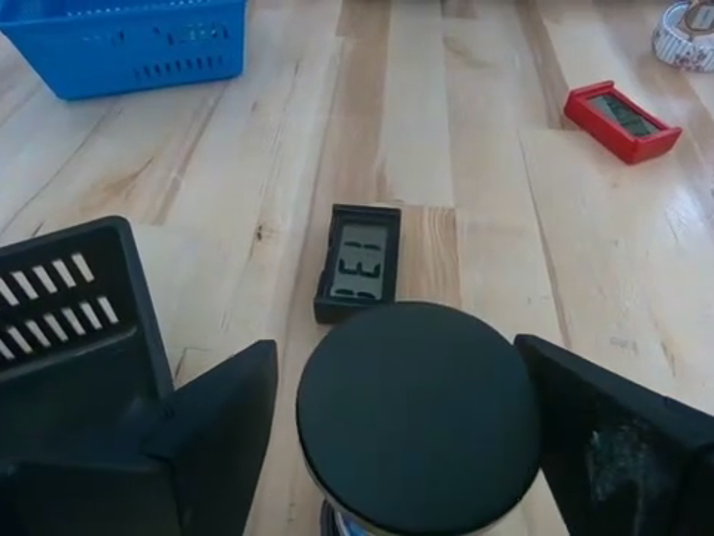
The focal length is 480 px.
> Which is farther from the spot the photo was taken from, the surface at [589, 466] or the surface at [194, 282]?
The surface at [194, 282].
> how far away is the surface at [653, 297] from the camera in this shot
Approximately 228mm.
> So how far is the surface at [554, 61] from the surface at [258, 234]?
Approximately 273mm.
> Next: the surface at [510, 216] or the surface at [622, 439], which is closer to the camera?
The surface at [622, 439].
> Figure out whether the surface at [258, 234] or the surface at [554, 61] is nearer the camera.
The surface at [258, 234].
